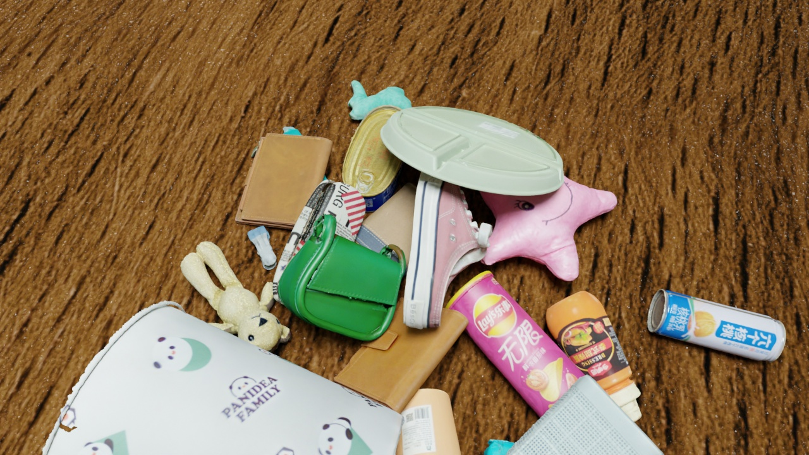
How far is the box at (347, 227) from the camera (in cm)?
68.9
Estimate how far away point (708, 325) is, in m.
0.646
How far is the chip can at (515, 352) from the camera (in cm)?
64.3
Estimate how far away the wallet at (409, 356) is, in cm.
64.2
